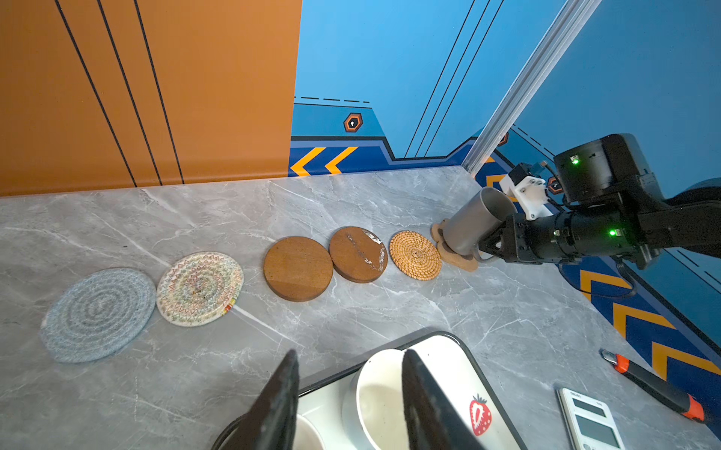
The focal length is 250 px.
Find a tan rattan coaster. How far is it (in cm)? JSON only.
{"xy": [414, 254], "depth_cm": 49.6}
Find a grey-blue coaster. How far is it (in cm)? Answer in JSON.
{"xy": [101, 313], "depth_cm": 30.4}
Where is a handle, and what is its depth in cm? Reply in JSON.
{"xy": [634, 372], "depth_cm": 44.0}
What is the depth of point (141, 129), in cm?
39.9
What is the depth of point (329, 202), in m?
0.53
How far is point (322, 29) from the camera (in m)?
0.40
